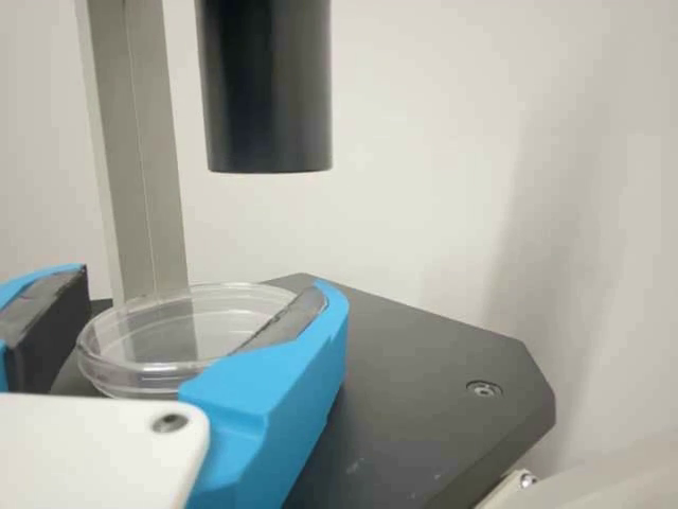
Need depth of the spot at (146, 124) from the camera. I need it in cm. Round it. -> 24 centimetres
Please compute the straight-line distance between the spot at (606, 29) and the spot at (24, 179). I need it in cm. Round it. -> 73 centimetres
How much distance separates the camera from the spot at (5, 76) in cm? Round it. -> 63 centimetres
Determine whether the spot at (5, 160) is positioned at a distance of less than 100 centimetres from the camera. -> yes
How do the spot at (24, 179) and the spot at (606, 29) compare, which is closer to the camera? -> the spot at (606, 29)
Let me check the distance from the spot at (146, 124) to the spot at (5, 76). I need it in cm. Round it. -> 55 centimetres
